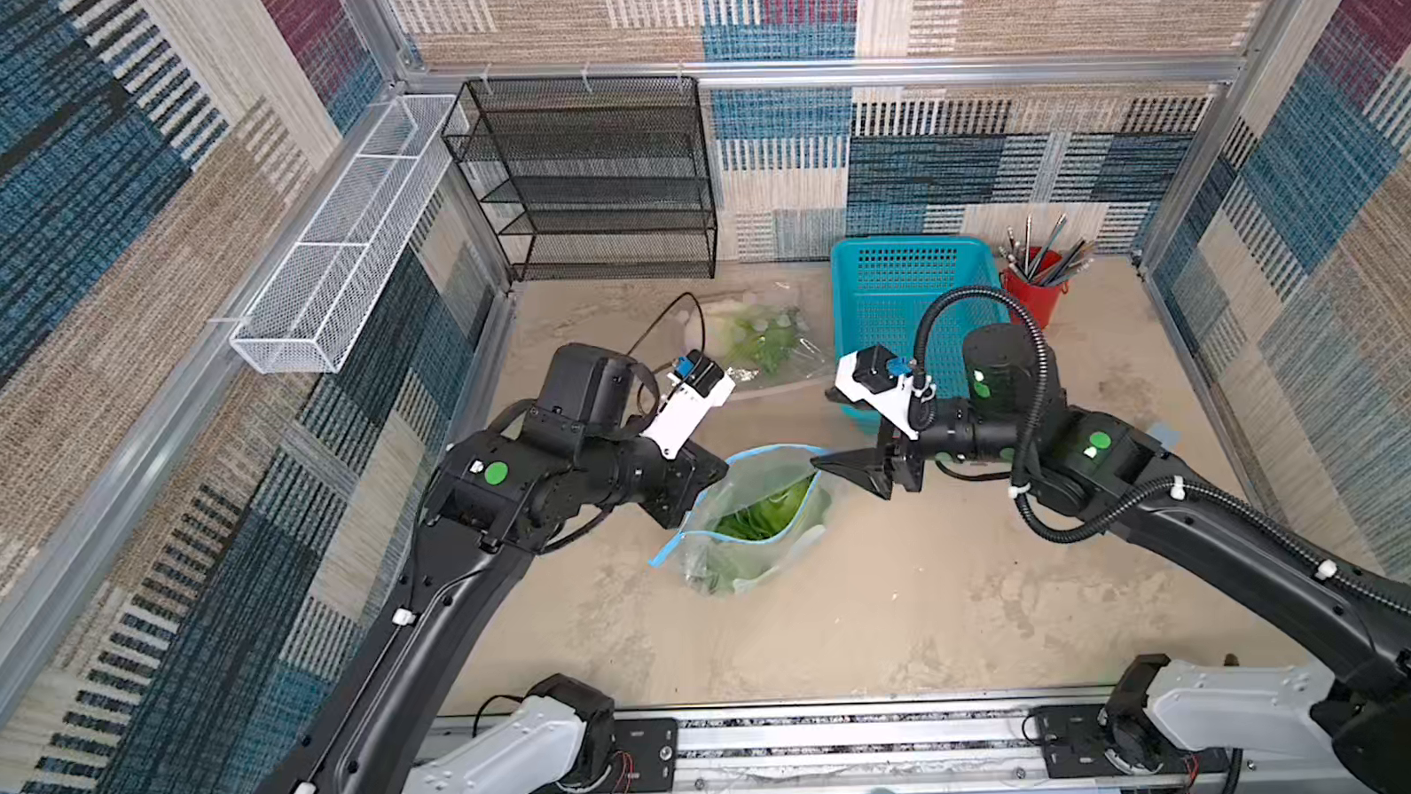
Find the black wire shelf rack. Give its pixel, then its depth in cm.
(565, 172), 110.9 cm
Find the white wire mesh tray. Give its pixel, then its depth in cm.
(314, 312), 71.7 cm
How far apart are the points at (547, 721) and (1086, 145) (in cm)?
107.3
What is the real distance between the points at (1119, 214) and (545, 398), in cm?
106.3
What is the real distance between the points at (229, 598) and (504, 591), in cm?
44.7
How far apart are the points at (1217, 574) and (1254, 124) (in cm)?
77.7
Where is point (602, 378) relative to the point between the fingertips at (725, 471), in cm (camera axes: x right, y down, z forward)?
-7.6, -10.6, -16.6
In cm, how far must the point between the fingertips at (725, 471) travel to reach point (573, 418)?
22.0
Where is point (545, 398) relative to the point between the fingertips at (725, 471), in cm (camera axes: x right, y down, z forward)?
-11.5, -9.2, -17.7
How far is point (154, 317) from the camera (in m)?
0.591
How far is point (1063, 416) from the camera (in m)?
0.560
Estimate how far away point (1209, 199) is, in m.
1.088
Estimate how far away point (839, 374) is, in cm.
57.7
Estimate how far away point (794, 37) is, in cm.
93.9
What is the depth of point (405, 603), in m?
0.411
